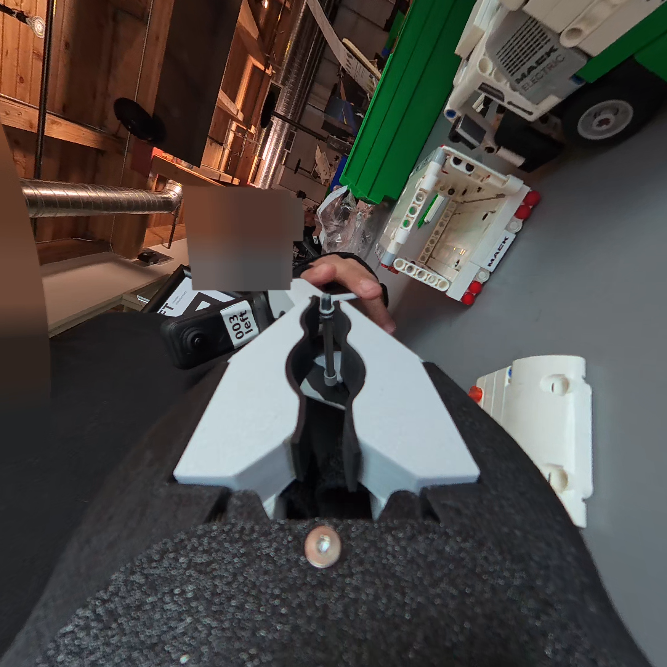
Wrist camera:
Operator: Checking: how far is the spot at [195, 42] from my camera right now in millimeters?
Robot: About 3222 mm.
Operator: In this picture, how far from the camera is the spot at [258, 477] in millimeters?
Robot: About 65 mm.
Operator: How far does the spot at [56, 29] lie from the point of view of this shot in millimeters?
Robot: About 2569 mm.
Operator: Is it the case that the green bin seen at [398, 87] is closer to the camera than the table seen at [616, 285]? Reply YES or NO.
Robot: NO.
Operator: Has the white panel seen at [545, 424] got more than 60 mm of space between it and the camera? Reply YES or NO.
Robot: YES.
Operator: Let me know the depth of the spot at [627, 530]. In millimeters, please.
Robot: About 88 mm.
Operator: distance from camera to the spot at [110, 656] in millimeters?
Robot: About 39 mm.
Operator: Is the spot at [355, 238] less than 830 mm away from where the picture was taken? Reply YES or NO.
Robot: YES.
